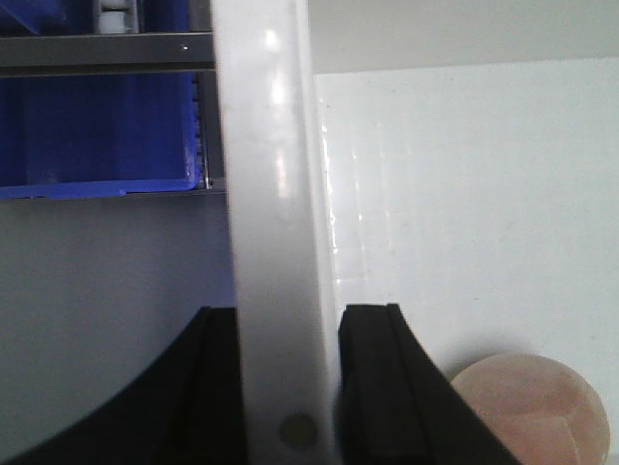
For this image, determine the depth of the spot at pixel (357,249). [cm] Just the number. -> 29.9
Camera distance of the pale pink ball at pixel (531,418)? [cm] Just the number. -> 23.1
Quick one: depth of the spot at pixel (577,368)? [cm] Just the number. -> 31.3
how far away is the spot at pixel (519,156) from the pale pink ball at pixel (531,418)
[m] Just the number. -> 0.161
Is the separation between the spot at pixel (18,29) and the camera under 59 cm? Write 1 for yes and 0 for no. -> 1
